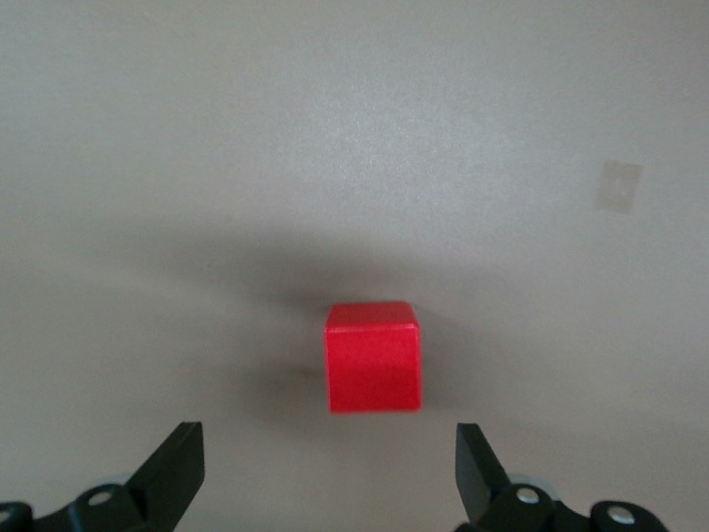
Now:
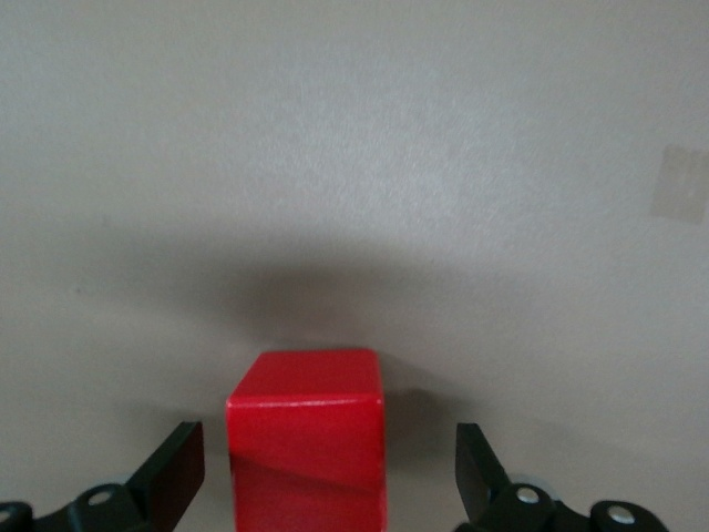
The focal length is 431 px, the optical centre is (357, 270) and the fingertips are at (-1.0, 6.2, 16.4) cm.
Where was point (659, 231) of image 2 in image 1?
[602, 219]
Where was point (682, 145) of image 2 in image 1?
[617, 160]
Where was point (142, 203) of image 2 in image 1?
[252, 205]
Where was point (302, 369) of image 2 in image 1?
[364, 313]
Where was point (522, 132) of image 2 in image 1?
[506, 152]
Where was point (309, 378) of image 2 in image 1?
[370, 317]
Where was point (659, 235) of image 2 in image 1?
[602, 222]
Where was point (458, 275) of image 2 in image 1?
[465, 251]
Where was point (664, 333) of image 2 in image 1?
[609, 291]
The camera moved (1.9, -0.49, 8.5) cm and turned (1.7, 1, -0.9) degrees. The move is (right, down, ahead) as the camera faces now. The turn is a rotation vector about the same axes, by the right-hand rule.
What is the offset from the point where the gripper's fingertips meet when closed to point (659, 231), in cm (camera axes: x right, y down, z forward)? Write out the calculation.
Match in image 1: (602, 219)
Lens distortion: small
With the camera's turn undone = (602, 219) rotated by (-1.7, -1, 0.9) degrees = (592, 236)
Parallax in x = 592 - 659 = -67 px
Pixels from centre = 592 - 357 = 235 px
Depth = (focal length * move right - pixels from centre * move ahead) / parallax = (431 * 1.9 - 235 * 8.5) / (-67) = (818.9 - 1997.5) / (-67) = -1178.6 / (-67) = 17.6 cm
Right of the camera: about 12.5 cm
Down from the camera: about -1.6 cm
Offset = (right, down, depth) - fingertips = (12.5, -1.6, 17.6) - (-1.0, 6.2, 16.4) = (13.5, -7.8, 1.2) cm
Between the fingers? no
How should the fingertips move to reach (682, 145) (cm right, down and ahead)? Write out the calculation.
Match in image 1: (617, 160)
Lens distortion: small
With the camera's turn undone = (617, 160) rotated by (-1.7, -1, 0.9) degrees = (607, 179)
Parallax in x = 607 - 682 = -75 px
Pixels from centre = 607 - 357 = 250 px
Depth = (focal length * move right - pixels from centre * move ahead) / parallax = (431 * 1.9 - 250 * 8.5) / (-75) = (818.9 - 2125) / (-75) = -1306.1 / (-75) = 17.4 cm
Right of the camera: about 13.3 cm
Down from the camera: about -5.1 cm
Offset = (right, down, depth) - fingertips = (13.3, -5.1, 17.4) - (-1.0, 6.2, 16.4) = (14.3, -11.3, 1.0) cm
Between the fingers? no
